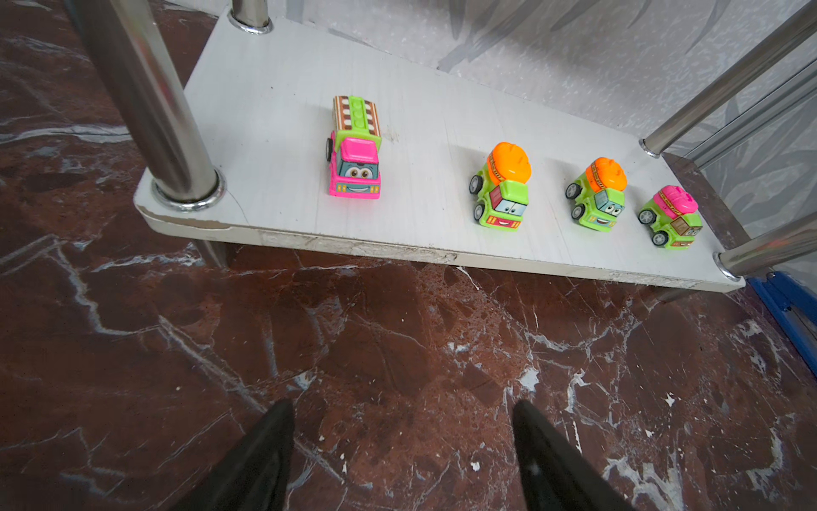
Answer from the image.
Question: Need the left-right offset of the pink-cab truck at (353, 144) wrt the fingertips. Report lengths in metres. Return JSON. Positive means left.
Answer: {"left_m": 0.027}

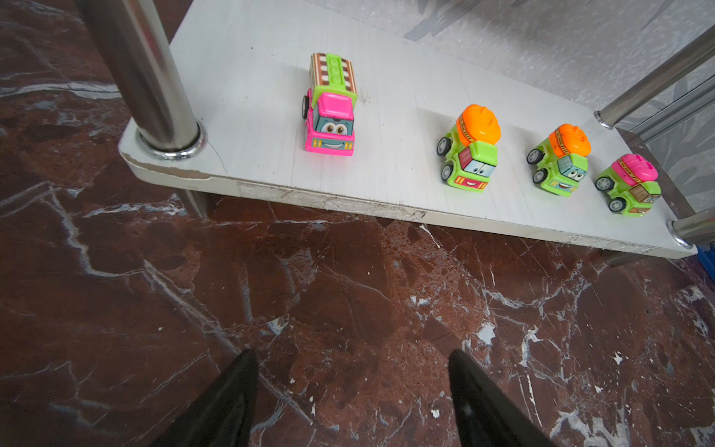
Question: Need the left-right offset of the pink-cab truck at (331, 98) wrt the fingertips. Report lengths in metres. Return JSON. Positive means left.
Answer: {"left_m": 0.012}

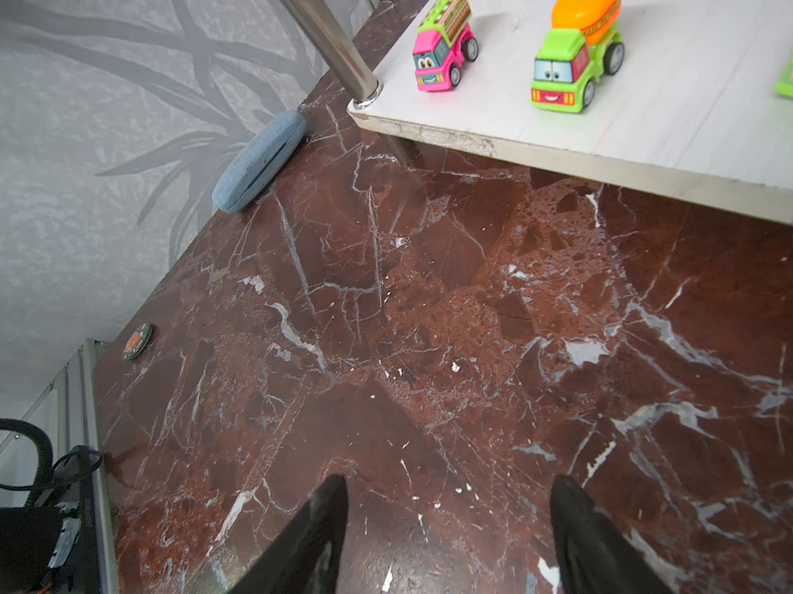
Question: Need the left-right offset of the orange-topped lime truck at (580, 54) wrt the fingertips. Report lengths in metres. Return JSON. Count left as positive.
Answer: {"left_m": -0.065}

